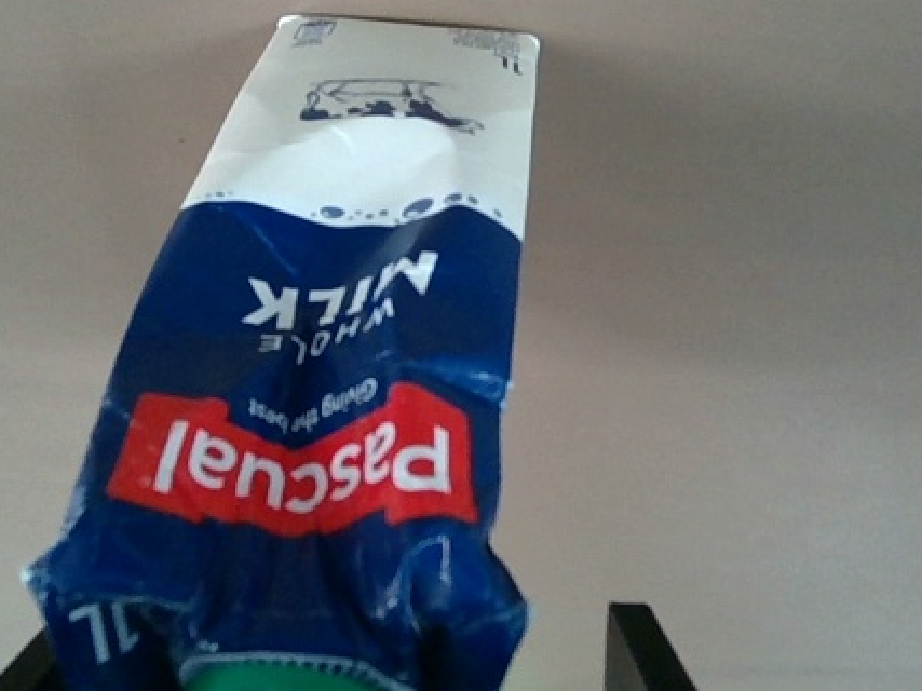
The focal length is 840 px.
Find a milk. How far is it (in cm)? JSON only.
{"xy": [346, 378], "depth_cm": 12.3}
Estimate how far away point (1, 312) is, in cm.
31.9
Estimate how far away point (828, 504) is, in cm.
35.0
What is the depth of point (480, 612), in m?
0.097
